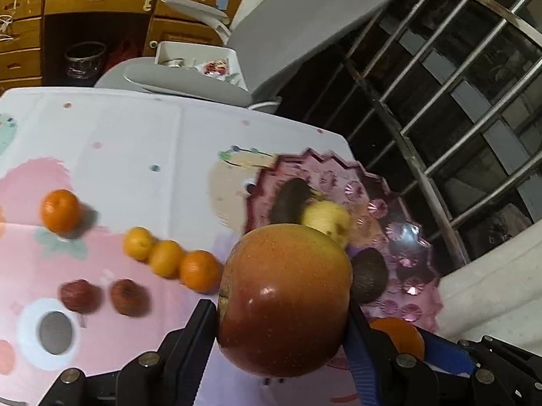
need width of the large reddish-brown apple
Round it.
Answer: 5 centimeters.
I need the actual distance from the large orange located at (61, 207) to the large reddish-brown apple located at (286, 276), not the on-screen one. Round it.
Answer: 24 centimeters.
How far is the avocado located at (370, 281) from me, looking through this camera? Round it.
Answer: 30 centimeters.
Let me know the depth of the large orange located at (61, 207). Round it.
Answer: 21 centimeters.
